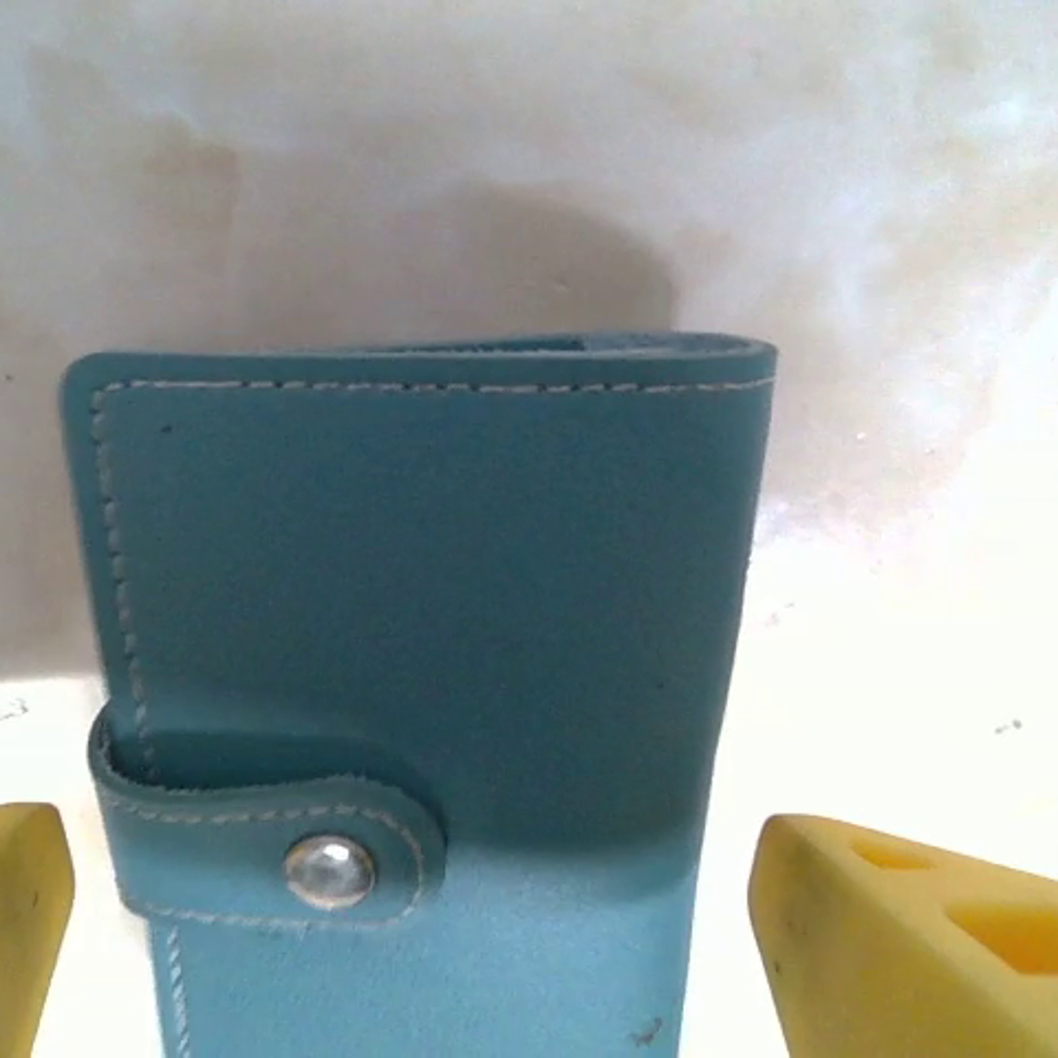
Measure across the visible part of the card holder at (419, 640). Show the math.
Real size ≈ 6.0 cm
Edge pixels: (106, 696), (726, 696)
Size in pixels = 726 - 106 = 620 px
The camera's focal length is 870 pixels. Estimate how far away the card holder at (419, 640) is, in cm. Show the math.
Distance from the camera = focal length * real size / size in pixels = 870 * 6.0 / 620 = 8.4 cm
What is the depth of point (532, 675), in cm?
8.0
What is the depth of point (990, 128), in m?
0.097
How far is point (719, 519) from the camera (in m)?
0.077
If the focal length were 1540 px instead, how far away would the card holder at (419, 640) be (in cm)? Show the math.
Distance from the camera = focal length * real size / size in pixels = 1540 * 6.0 / 620 = 14.9 cm
